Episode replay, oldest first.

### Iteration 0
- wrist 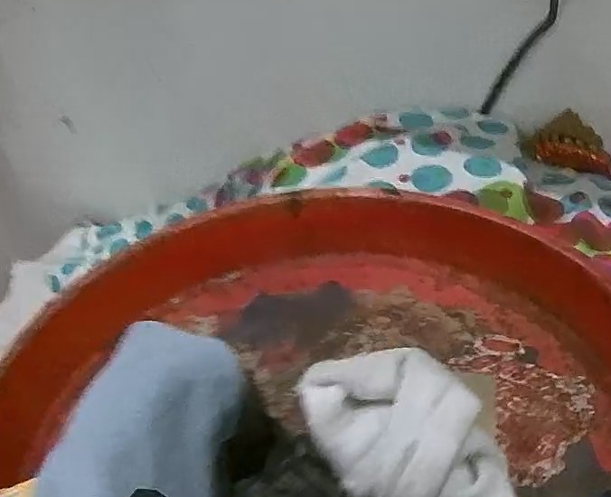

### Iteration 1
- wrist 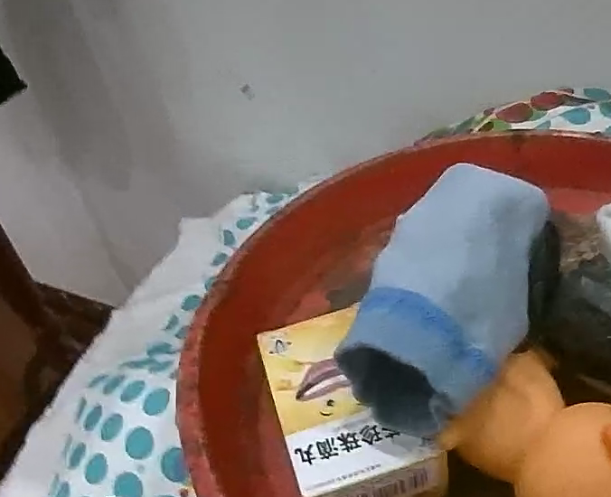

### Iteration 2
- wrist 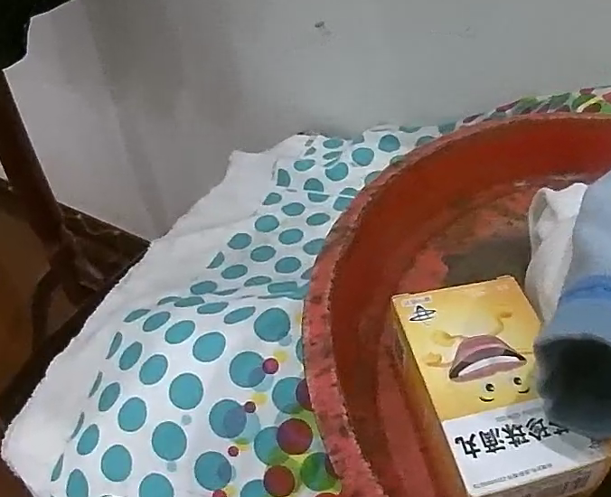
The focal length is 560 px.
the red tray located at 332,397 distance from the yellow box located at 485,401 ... 4.9 centimeters
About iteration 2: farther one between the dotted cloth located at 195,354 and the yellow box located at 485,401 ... the dotted cloth
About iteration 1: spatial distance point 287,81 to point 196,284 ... 25.0 centimeters
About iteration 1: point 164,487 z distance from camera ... 35.7 centimeters
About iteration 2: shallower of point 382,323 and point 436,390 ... point 436,390
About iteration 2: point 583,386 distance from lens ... 14.7 centimeters
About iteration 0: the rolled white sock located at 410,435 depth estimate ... 14.2 centimeters
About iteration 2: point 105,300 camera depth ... 49.8 centimeters
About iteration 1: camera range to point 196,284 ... 60.3 centimeters
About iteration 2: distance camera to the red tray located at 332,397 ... 16.5 centimeters
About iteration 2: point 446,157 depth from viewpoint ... 28.5 centimeters
